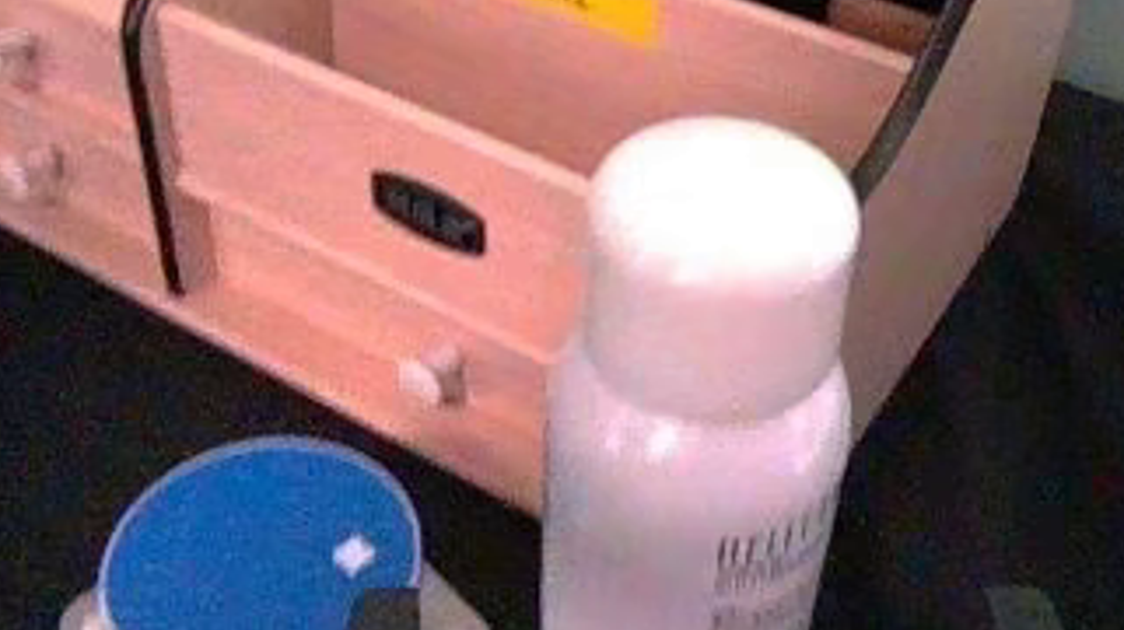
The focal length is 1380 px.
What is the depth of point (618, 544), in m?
0.190
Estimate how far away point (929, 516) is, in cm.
32.2
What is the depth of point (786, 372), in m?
0.174
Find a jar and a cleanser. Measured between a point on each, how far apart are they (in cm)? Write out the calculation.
Jar: at (264, 621), depth ≈ 22.5 cm
Cleanser: at (698, 516), depth ≈ 18.2 cm
Gap in the image plane ≈ 7.4 cm
Depth gap = 22.5 − 18.2 = 4.3 cm
Distance = √(gap in the image plane² + depth gap²) = √(7.4² + 4.3²) = 8.6 cm
